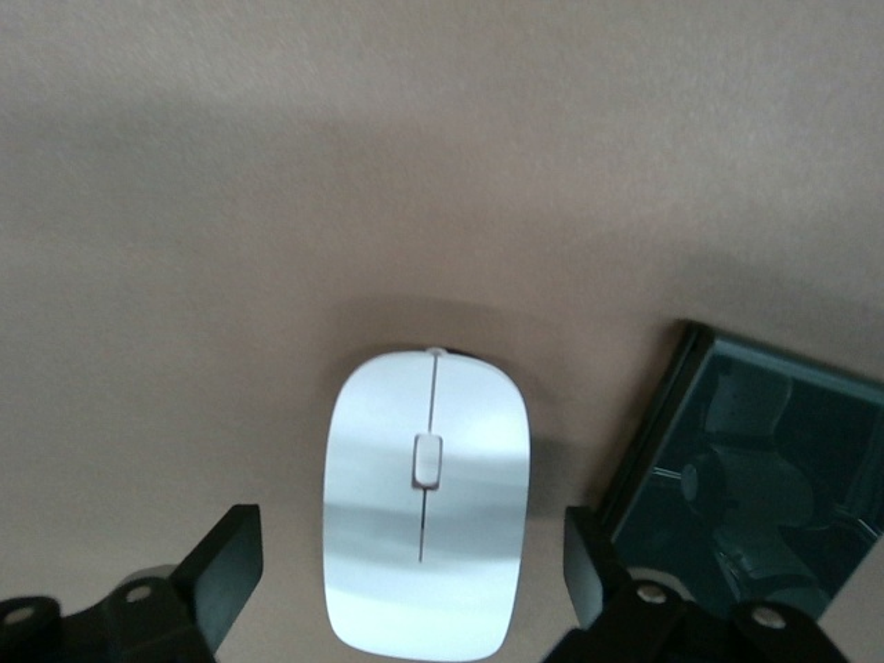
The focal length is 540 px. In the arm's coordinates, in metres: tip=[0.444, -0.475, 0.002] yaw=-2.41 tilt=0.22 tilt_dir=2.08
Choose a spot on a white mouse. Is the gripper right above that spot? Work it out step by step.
White mouse: pixel (427, 506)
Going straight down, the gripper lands at: (412, 539)
Offset right in the picture: about 0.007 m
Offset up in the picture: about 0.023 m
Picture right, in the arm's axes = (cos(yaw), sin(yaw)) = (cos(-2.41), sin(-2.41)) = (-0.744, -0.668)
Picture up, in the arm's axes = (-sin(yaw), cos(yaw)) = (0.668, -0.744)
Move = offset right * picture right + offset up * picture up = 0.007 * (-0.744, -0.668) + 0.023 * (0.668, -0.744) = (0.010, -0.022) m
New position = tip + move = (0.444, -0.475) + (0.010, -0.022) = (0.454, -0.497) m
Distance to move = sqrt(0.010^2 + (-0.022)^2) = 0.024 m
Lined up (within 0.02 m)? 0.024 >= 0.02, so no
